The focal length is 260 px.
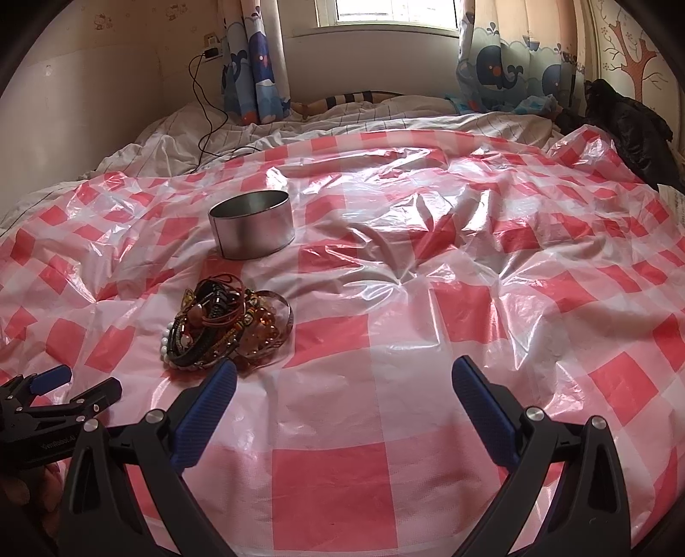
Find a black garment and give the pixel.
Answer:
(629,124)

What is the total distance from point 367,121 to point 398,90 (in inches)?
14.37

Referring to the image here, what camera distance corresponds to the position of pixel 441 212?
0.882 feet

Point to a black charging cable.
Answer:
[211,132]

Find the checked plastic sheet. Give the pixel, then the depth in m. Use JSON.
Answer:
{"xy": [428, 279], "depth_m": 0.204}

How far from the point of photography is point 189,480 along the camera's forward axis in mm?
91

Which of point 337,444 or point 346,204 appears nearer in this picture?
point 337,444

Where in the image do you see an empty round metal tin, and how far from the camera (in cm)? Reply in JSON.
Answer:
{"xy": [252, 229], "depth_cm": 25.5}

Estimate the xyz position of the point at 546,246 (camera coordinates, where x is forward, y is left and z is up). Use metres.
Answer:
(0.240, -0.238, 0.048)

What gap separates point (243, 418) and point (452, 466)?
11.4cm

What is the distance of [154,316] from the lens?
217 millimetres

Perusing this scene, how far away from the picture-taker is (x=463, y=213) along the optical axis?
0.269 metres

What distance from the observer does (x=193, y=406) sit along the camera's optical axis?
7.2cm

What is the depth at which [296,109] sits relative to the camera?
2.724 feet

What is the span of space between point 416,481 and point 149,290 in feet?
1.090

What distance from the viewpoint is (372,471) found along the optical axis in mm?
100

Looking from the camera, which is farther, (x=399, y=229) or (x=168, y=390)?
(x=399, y=229)

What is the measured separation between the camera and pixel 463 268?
21.1cm

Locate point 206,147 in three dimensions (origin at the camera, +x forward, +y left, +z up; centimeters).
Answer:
(69.1, 45.0, 46.0)

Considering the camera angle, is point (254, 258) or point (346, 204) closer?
point (254, 258)

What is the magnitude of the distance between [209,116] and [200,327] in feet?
2.907
